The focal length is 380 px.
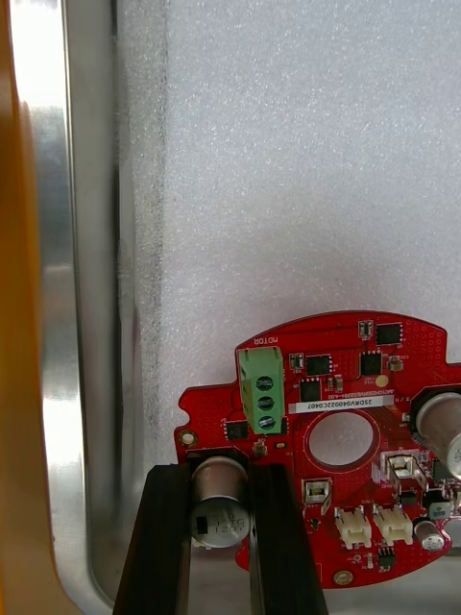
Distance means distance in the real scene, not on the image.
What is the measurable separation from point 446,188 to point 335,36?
53 mm

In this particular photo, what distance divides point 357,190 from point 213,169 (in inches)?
1.65

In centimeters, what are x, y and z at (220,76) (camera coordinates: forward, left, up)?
(9.8, 0.0, 5.8)

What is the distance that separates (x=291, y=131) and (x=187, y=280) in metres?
0.05

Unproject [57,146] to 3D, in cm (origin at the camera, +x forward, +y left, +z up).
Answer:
(7.9, 3.4, 3.2)

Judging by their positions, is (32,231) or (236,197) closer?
(32,231)

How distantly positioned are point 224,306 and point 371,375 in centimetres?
4.7

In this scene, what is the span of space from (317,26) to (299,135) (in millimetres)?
26

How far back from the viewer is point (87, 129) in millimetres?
83

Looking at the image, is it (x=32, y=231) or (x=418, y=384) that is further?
(x=418, y=384)

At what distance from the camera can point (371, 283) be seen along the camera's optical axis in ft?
0.39

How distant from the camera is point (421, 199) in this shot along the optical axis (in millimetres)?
110

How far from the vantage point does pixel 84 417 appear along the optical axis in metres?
0.10

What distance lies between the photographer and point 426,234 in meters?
0.11

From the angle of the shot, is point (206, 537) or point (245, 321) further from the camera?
point (245, 321)

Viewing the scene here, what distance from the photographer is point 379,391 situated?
0.343ft

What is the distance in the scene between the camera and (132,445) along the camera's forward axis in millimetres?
129

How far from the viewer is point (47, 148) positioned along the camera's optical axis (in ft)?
0.26

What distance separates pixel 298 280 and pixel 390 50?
0.07 metres

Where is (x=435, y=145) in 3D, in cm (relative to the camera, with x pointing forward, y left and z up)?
(10.6, -6.1, 4.3)

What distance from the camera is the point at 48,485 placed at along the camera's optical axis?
10.8 centimetres
